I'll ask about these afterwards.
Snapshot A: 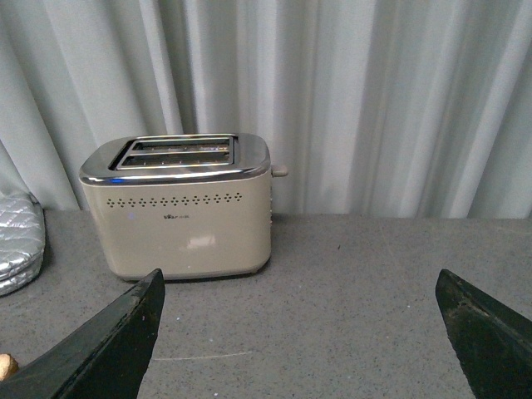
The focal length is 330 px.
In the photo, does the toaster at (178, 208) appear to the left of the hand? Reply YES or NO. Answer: YES.
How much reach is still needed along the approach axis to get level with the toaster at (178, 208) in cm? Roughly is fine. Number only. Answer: 29
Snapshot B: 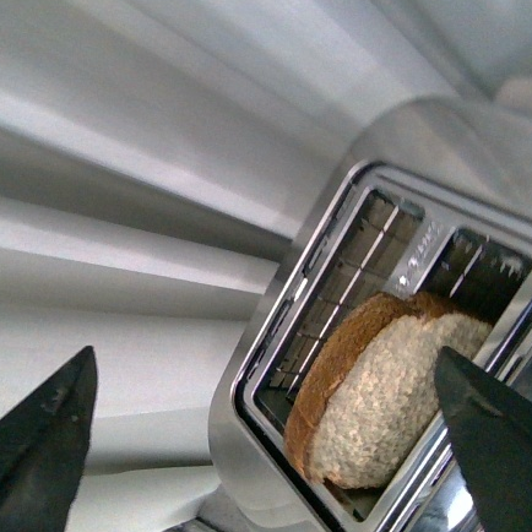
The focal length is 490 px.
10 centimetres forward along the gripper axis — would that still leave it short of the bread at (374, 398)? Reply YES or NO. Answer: NO.
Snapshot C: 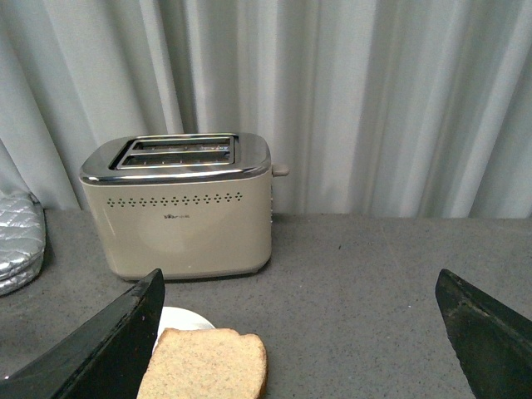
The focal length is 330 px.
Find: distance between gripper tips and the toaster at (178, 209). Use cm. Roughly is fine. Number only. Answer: 35
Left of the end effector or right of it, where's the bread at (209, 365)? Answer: left
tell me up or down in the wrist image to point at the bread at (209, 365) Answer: down
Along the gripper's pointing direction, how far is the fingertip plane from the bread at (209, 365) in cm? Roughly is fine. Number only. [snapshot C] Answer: 14
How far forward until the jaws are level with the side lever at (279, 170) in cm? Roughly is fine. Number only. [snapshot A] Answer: 40
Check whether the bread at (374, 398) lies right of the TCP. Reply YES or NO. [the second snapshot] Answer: YES.
